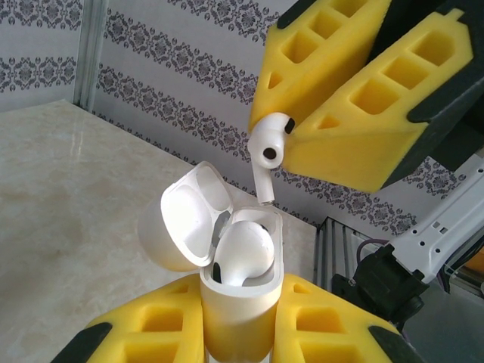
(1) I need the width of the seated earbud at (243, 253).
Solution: 0.016m
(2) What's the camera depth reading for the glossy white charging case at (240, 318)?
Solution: 0.070m
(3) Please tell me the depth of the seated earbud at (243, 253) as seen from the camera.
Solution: 0.074m
